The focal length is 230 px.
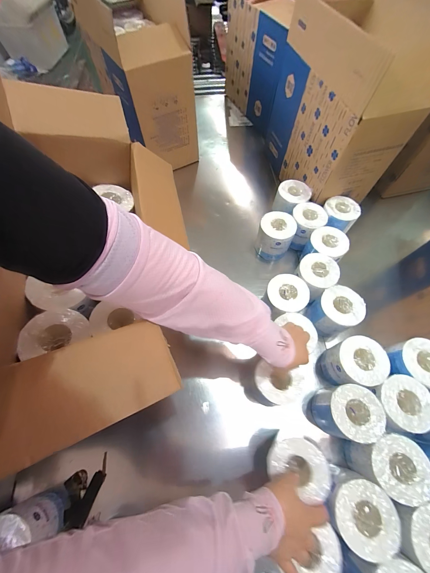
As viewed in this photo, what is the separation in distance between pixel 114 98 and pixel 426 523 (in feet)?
3.12

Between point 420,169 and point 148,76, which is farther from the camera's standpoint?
point 420,169

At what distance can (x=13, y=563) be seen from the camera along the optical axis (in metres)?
0.19

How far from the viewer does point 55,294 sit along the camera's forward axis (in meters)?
0.40

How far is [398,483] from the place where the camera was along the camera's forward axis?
15.00 inches

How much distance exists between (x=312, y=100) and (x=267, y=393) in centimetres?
74.8

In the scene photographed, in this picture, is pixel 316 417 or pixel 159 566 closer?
pixel 159 566

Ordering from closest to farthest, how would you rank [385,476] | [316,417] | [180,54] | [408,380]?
[385,476] → [408,380] → [316,417] → [180,54]

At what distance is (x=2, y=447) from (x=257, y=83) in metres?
1.25

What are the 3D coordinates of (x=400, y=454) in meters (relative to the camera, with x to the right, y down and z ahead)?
(0.324, 0.294, 0.397)

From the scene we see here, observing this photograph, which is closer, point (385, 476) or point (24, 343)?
point (24, 343)

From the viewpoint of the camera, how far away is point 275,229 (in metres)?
0.64

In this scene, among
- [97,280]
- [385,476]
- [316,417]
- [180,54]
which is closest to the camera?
[97,280]

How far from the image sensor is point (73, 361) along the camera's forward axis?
0.845 ft

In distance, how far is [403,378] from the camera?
0.45m

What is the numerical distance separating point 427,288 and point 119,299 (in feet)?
2.95

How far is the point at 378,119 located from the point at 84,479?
1004mm

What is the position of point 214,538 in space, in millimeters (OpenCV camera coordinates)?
(0, 293, 264)

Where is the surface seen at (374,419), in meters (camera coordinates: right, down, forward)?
(0.296, 0.248, 0.424)

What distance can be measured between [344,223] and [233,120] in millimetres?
815

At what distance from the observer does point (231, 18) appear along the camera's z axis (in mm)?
903

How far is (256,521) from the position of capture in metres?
0.29

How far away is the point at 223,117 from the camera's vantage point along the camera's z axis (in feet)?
4.42
